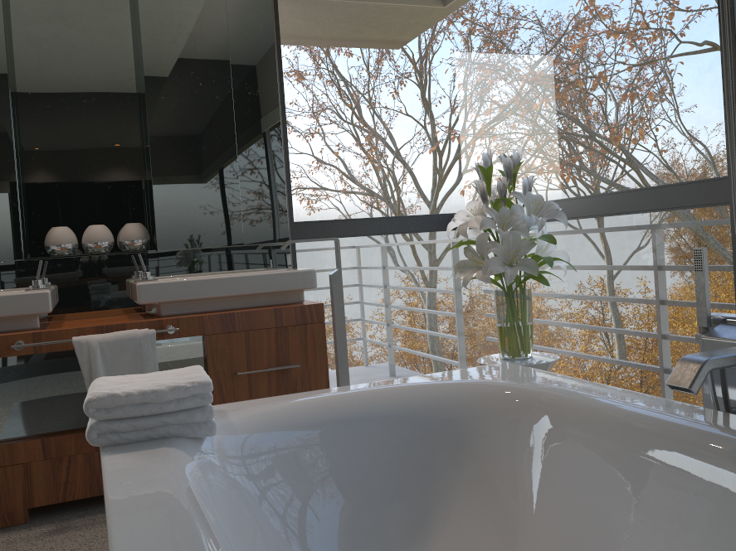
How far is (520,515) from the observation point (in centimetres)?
195

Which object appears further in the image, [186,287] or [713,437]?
[186,287]

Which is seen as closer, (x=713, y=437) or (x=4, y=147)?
(x=713, y=437)

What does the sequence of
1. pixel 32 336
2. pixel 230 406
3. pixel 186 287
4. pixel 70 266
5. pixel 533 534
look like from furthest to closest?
1. pixel 70 266
2. pixel 186 287
3. pixel 32 336
4. pixel 230 406
5. pixel 533 534

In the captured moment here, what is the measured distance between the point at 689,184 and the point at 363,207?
3.98 metres

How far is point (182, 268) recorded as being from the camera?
11.2 ft

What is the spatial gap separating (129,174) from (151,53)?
1.90ft

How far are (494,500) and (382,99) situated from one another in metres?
4.91

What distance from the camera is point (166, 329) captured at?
9.50ft

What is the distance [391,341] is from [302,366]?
661cm

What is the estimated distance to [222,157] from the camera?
3455mm

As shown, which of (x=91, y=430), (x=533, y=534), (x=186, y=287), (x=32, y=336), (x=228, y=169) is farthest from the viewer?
(x=228, y=169)

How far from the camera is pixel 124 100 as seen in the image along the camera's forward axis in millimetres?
3523

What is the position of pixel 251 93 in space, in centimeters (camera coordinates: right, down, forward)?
(-56, -87, 352)

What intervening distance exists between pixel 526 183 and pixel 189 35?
1.75m

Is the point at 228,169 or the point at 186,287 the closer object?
the point at 186,287

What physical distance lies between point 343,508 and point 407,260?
4.48 meters

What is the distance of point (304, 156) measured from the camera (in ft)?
20.2

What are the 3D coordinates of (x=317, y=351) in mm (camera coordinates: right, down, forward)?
(-216, 327, 3167)

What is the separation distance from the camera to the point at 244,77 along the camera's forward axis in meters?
3.51

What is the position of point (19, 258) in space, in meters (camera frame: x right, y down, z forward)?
(-1.48, -0.07, 3.16)

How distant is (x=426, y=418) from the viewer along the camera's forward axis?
7.15ft

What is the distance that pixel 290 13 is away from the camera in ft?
30.1
